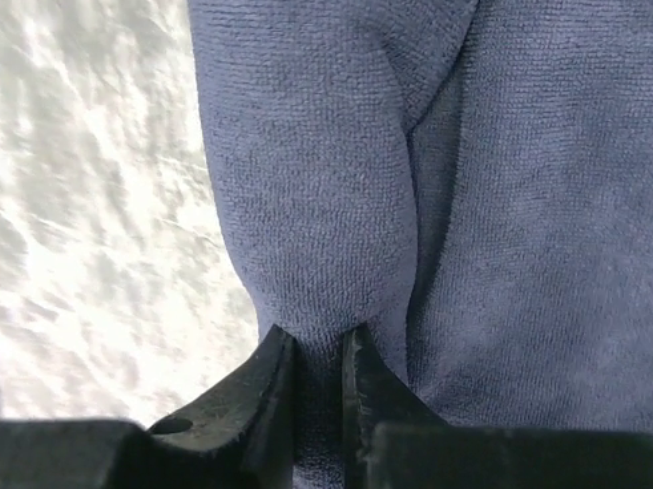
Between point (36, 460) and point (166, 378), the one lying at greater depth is point (166, 378).
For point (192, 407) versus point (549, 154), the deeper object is point (549, 154).
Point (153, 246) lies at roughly 20.3 centimetres from the camera.
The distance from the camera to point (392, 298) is 13.0 centimetres.
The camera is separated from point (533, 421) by 14.6 centimetres.
